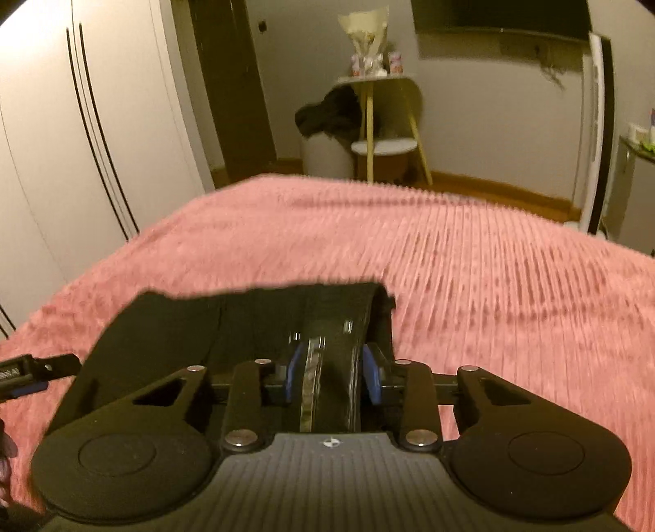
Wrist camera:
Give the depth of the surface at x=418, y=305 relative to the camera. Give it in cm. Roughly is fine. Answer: ~31 centimetres
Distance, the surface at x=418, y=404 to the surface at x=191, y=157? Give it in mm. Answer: ~1616 millimetres
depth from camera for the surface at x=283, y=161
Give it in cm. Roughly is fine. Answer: ~256 centimetres
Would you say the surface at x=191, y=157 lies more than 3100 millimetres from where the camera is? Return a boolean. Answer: False
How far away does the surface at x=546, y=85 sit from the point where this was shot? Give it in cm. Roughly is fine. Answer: ~105 centimetres
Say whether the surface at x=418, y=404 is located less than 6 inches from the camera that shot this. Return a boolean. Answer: True
